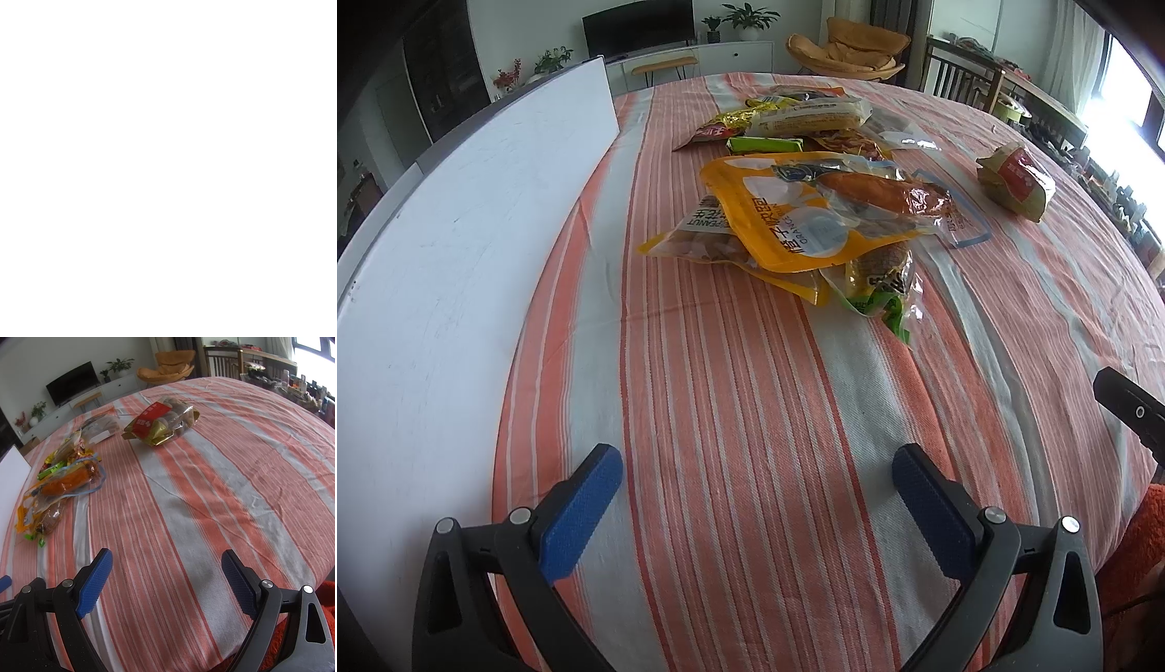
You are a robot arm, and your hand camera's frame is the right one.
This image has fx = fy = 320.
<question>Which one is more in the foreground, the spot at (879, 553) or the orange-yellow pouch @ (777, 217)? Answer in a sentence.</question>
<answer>The spot at (879, 553) and the orange-yellow pouch @ (777, 217) differ in depth, and the closer of them is the spot at (879, 553).</answer>
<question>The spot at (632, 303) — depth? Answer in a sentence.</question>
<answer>The image puts the spot at (632, 303) at a depth of 146 mm.</answer>
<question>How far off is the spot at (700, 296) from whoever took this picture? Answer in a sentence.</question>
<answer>The camera's distance to the spot at (700, 296) comes out to 148 mm.</answer>
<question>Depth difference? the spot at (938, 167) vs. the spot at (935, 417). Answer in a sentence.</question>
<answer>From the camera, the spot at (938, 167) is more distant than the spot at (935, 417) by 109 mm.</answer>
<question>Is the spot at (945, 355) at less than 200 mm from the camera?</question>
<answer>yes</answer>
